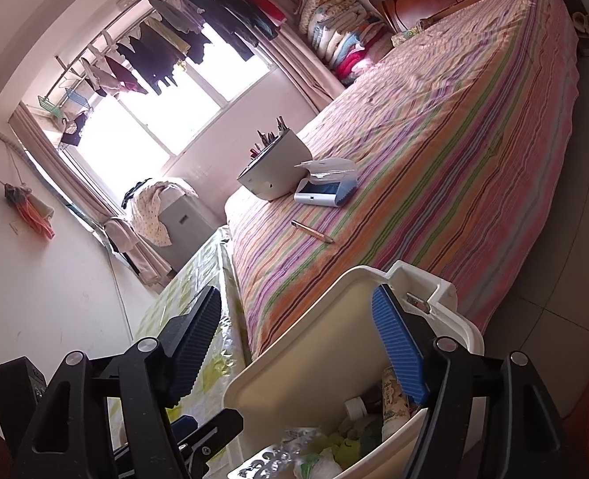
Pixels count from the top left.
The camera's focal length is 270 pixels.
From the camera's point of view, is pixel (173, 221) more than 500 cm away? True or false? false
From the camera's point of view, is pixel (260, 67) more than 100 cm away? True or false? true
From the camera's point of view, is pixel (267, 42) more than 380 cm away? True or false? false
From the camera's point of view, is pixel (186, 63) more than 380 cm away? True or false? false
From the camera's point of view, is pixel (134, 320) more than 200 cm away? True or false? false
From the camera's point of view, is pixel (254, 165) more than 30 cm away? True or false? true
